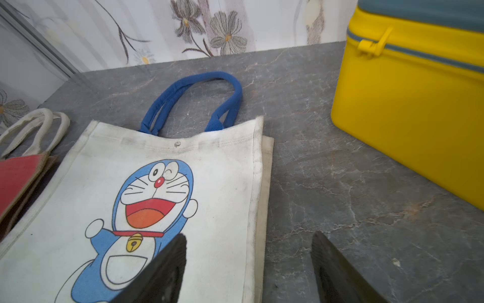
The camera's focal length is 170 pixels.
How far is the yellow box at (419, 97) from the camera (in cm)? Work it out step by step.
Actual size ~ 14.7 cm
Endpoints: (406, 166), (434, 24)
Apparent size = sqrt((434 - 406)**2 + (166 - 24)**2) = 145 px
Distance = focal length * actual size / apparent size = 170 * 14.7 / 145 = 17.2 cm
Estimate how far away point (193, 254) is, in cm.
19.9
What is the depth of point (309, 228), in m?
0.201
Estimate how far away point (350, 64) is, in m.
0.183
